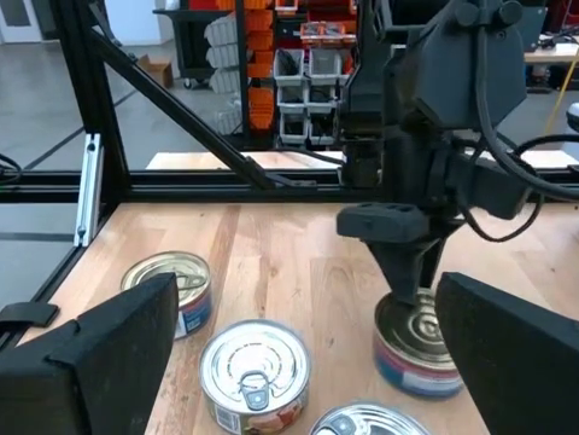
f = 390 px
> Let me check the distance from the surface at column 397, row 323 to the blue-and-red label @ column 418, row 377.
Approximately 4.2 cm
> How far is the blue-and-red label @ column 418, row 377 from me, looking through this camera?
Approximately 30.1 cm
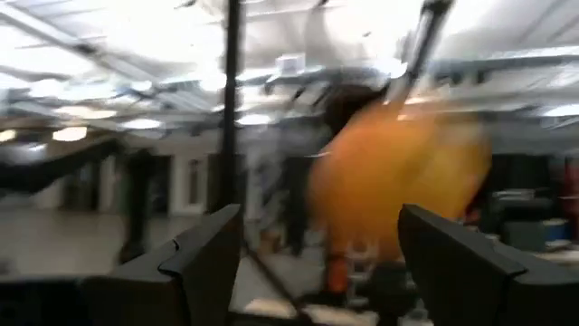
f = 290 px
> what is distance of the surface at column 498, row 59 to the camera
Approximately 331.6 cm
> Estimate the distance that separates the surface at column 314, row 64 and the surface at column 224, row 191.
Approximately 336.2 cm
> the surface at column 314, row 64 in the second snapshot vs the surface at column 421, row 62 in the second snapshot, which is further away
The surface at column 314, row 64 in the second snapshot
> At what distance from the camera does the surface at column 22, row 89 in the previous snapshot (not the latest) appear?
Approximately 380.2 cm
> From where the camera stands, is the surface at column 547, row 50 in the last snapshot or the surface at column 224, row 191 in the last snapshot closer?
The surface at column 224, row 191 in the last snapshot
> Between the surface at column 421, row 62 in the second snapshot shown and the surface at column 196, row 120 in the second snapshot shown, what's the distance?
Approximately 349.5 cm
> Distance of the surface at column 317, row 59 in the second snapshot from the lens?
Approximately 372.4 cm
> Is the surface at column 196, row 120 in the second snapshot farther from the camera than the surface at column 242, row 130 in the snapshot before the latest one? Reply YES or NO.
YES
